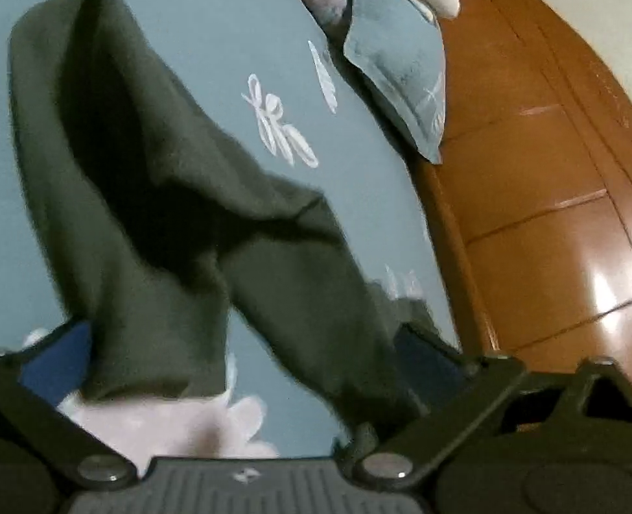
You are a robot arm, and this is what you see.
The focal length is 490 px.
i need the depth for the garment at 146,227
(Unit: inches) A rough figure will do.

7 in

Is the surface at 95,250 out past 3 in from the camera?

Yes

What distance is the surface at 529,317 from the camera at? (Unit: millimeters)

941 mm

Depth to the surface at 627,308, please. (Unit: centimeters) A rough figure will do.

90 cm

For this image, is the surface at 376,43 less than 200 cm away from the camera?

Yes

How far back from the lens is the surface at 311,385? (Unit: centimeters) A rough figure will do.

28 cm

